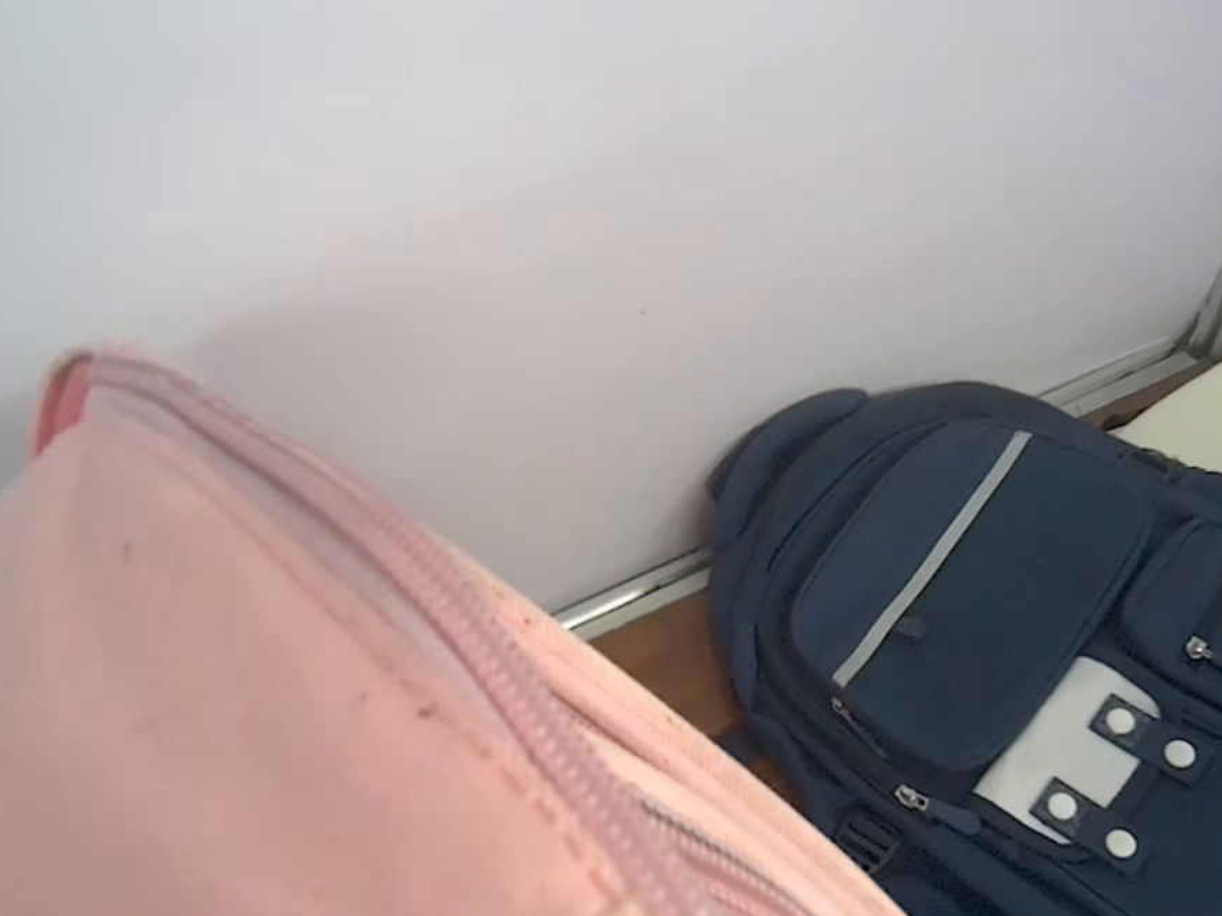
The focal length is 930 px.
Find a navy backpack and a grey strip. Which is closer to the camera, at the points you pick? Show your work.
Navy backpack: at (1142, 729), depth ~ 49.3 cm
Grey strip: at (1021, 438), depth ~ 59.4 cm
Comparison: 49.3 < 59.4
Closer to the camera: navy backpack
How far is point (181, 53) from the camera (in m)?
0.352
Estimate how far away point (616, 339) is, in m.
0.536
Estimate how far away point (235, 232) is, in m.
0.402
